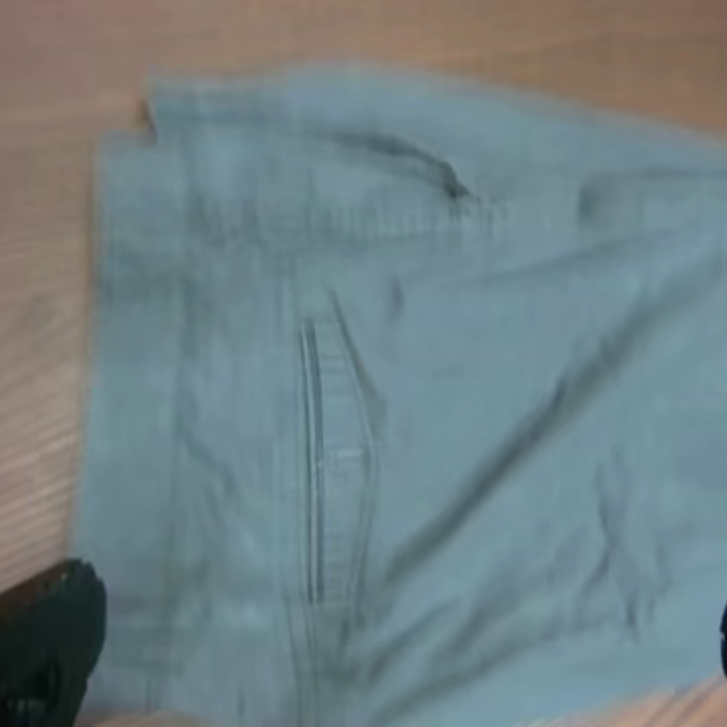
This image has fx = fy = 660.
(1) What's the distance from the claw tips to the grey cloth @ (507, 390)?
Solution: From the fingertips, the distance to the grey cloth @ (507, 390) comes to 26.3 cm.
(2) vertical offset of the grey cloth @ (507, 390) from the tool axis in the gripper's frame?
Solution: For the arm to point straight at the grey cloth @ (507, 390), its up/down shift in gripper coordinates is 9.5 cm down.
